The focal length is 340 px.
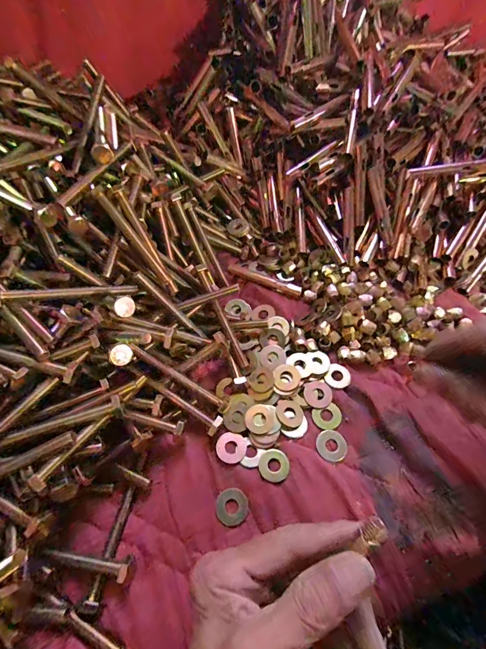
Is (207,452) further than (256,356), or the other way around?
(256,356)

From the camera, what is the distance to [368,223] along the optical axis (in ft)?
1.186

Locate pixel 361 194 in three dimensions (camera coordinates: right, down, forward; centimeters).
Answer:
(12.7, -13.9, 36.1)

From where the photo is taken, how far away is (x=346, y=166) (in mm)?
363

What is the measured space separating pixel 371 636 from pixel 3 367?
0.907 ft

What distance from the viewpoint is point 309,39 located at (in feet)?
1.214

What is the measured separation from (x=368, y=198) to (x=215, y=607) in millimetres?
366

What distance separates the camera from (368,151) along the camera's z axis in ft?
1.188

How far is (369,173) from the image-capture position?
0.360 metres

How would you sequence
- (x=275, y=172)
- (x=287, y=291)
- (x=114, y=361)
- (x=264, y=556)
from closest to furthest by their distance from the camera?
(x=264, y=556) → (x=114, y=361) → (x=287, y=291) → (x=275, y=172)

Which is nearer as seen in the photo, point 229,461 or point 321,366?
point 229,461

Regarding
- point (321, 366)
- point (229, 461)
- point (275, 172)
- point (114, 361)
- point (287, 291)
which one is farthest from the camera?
point (275, 172)

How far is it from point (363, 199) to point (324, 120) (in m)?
0.101

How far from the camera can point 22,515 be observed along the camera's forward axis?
0.723 ft

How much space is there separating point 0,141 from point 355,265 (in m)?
0.362

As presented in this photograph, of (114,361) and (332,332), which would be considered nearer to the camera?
(114,361)

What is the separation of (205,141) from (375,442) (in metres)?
0.362

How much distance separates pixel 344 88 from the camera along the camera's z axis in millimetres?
372

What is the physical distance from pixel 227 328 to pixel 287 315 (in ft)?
0.214

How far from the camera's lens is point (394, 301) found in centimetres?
32.6

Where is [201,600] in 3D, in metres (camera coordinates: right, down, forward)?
(-0.021, 0.139, 0.171)

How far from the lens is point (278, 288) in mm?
359

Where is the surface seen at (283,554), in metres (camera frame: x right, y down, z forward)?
(0.022, 0.121, 0.178)
